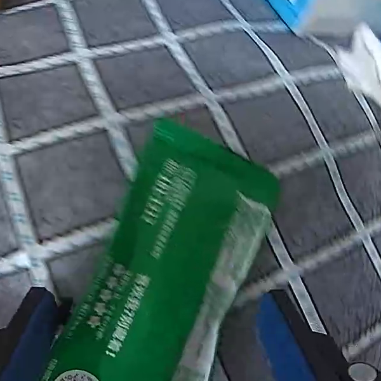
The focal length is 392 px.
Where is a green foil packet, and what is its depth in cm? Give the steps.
Location: (178, 276)
Endpoints: (92, 281), (220, 332)
Size in the image = sqrt((220 - 92)**2 + (332 - 281)**2) = 138 px
True size ~ 4.5 cm
Depth = focal length * true size / size in the image = 392 * 4.5 / 138 = 12.8 cm
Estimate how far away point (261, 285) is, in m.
0.14
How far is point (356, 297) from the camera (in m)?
0.14
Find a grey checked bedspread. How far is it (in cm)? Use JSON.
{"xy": [51, 111], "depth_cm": 14.5}
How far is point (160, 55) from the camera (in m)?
0.17
